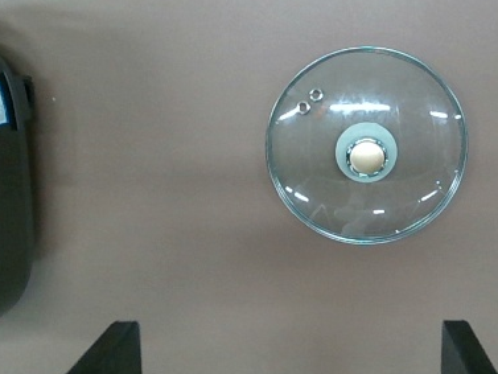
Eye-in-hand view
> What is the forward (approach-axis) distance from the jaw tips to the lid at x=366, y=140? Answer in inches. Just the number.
17.1
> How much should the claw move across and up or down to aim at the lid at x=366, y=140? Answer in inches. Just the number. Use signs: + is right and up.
2.3, 0.9
